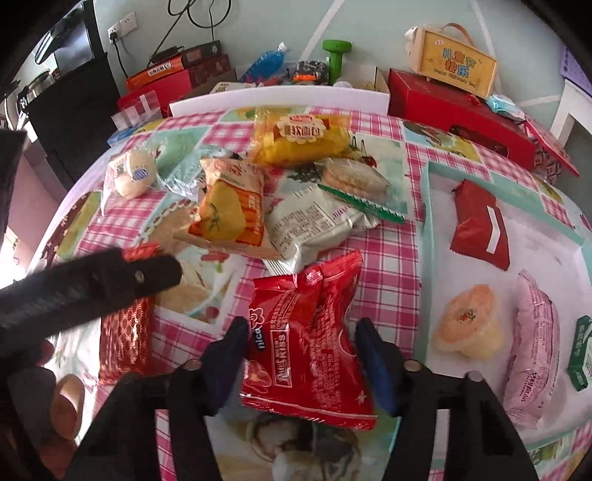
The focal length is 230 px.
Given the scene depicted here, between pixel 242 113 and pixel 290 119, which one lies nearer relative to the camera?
pixel 290 119

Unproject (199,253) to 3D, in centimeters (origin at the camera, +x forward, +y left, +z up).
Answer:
(16.7, 7.9, 0.6)

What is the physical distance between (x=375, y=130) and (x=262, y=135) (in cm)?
14.9

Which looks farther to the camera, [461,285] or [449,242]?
[449,242]

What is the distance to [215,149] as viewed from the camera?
19.5cm

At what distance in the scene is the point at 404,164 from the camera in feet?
0.69

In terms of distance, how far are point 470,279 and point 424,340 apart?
79 millimetres

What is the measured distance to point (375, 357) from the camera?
8.4 cm

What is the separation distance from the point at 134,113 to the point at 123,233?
0.42m

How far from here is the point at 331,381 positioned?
9.0 centimetres

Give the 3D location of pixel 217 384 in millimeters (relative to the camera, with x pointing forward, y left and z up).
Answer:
(69, 29, -44)

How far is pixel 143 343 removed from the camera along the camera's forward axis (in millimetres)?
124

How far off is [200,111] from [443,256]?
1.440ft

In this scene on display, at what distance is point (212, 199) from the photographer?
0.13 meters

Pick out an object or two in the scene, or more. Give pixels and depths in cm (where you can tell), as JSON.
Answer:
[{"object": "checked tablecloth", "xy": [381, 259], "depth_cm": 15.8}, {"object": "white tray", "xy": [536, 236]}]

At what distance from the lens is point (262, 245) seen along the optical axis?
0.469 feet

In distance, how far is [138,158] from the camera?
18.7 centimetres

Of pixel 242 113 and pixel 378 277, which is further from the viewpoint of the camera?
pixel 242 113
